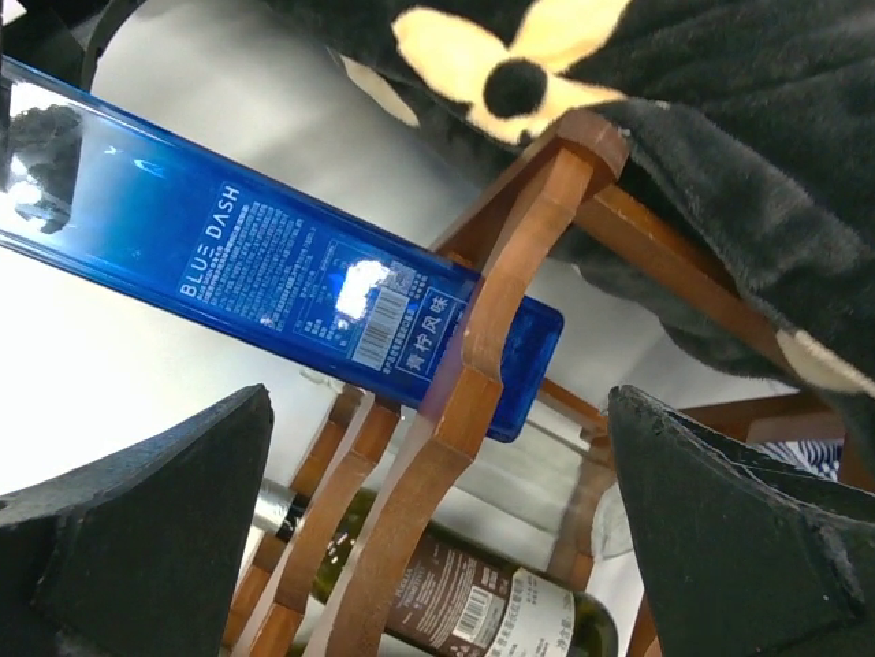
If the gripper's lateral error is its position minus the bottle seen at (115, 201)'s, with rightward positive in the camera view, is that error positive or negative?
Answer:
Positive.
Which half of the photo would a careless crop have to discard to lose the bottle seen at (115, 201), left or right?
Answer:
Left.
